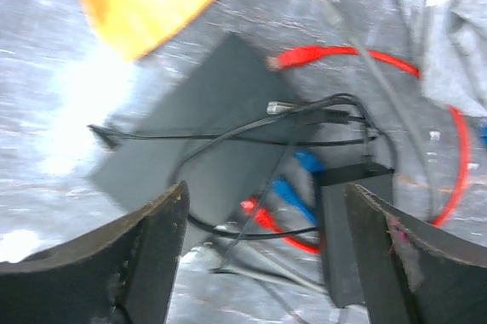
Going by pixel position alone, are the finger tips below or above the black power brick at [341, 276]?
In the camera image, the finger tips are above the black power brick at [341, 276].

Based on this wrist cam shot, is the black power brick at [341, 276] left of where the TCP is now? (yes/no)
No

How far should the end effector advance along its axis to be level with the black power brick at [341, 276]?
Close to 0.3 in.

